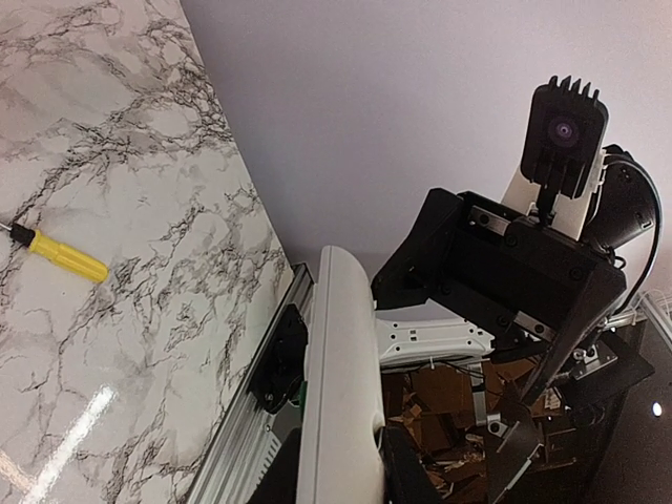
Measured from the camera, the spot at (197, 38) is 0.510 m away.
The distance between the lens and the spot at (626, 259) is 0.581 m.
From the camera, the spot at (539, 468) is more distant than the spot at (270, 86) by 2.830 m.
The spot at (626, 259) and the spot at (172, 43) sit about 0.922 m from each other.
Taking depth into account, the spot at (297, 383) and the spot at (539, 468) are 4.481 m apart.
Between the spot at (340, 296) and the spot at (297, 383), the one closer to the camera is the spot at (340, 296).
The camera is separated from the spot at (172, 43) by 0.421 m.
